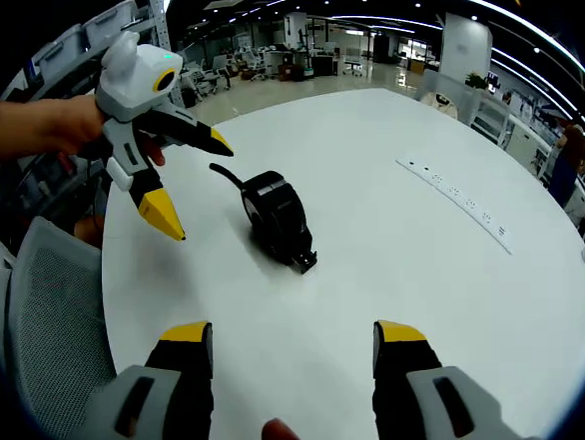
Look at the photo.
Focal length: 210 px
- closest between the spot at (284, 384) and the spot at (339, 78): the spot at (284, 384)
- the spot at (200, 126) vs the spot at (301, 113) closest: the spot at (200, 126)
- the spot at (339, 78) to the spot at (284, 384) straight line: 204.5 inches
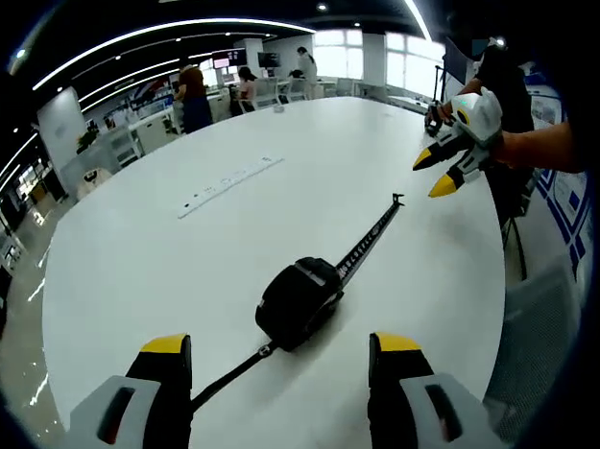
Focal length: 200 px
- closest between the spot at (200, 138) and the spot at (118, 305): the spot at (118, 305)
- the spot at (163, 216) vs the spot at (422, 89) closest: the spot at (163, 216)
- the spot at (160, 298) to the spot at (200, 138) straight line: 27.2 inches
